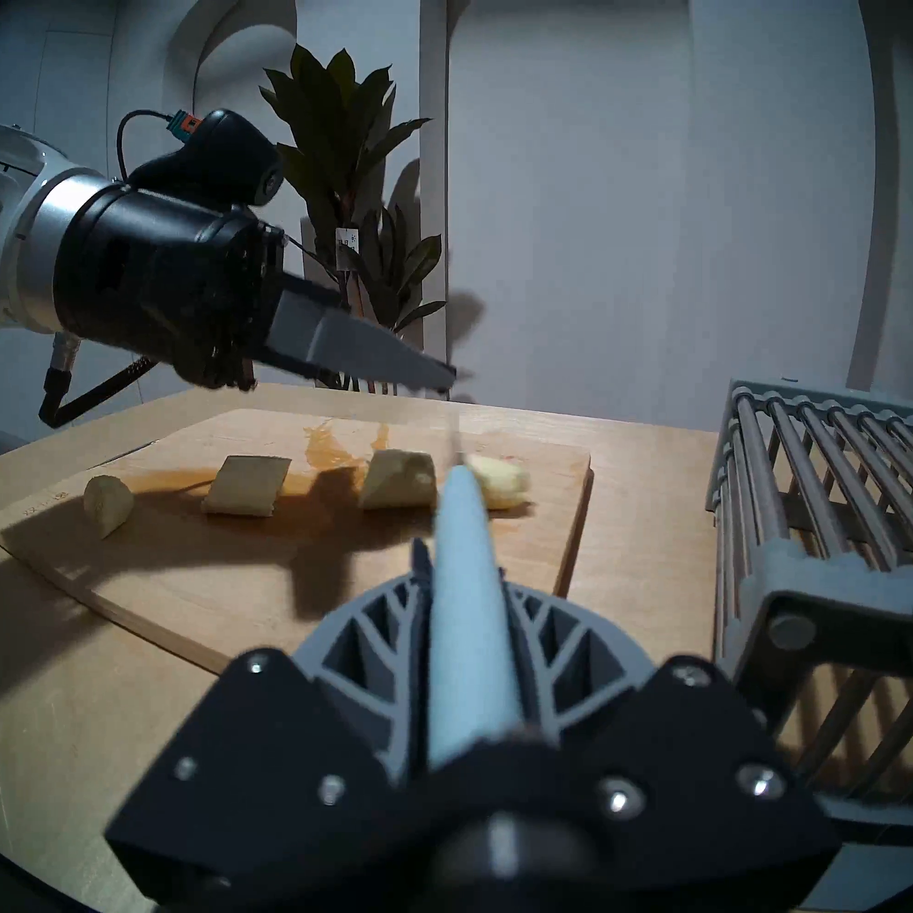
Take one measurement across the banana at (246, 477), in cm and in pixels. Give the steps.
Real span ≈ 3.4 cm
Edges: (244, 515), (248, 455)
Apparent span = √((248 - 244)² + (515 - 455)²) = 60 px
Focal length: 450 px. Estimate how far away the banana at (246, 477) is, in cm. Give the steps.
Depth = focal length · real span / apparent span = 450 · 3.4 / 60 = 25.5 cm
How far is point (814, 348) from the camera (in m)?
1.116
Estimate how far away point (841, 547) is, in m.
0.106
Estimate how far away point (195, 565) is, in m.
0.207
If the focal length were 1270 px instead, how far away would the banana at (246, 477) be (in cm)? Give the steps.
Depth = focal length · real span / apparent span = 1270 · 3.4 / 60 = 72.0 cm
